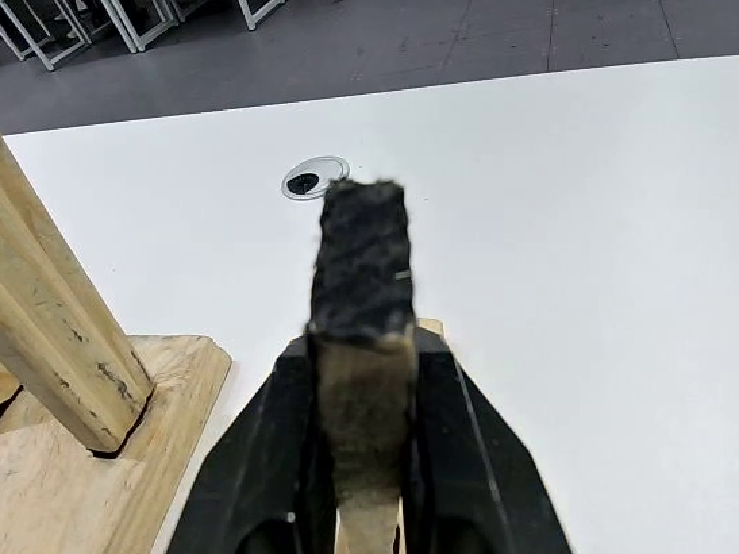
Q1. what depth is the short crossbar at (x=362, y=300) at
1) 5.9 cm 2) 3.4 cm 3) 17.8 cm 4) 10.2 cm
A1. 1) 5.9 cm

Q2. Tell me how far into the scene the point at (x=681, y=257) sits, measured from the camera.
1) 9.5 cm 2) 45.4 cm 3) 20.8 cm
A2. 3) 20.8 cm

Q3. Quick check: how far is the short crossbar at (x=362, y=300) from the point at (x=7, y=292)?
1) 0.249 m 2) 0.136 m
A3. 2) 0.136 m

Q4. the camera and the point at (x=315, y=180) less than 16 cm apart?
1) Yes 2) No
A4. 2) No

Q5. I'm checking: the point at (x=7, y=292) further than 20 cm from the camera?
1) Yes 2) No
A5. 2) No

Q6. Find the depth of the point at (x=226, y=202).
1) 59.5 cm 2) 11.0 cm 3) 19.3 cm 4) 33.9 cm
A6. 4) 33.9 cm

